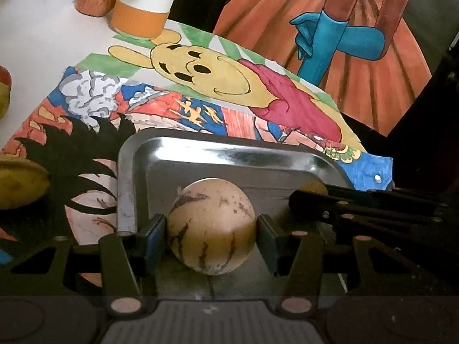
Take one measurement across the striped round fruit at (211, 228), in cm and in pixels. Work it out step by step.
Physical size ~ 5.0 cm
Edge pixels: (211, 178), (211, 274)
Size in the image = 274 - 178 = 96 px
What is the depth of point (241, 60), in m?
0.430
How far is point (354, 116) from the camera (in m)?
0.738
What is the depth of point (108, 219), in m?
0.158
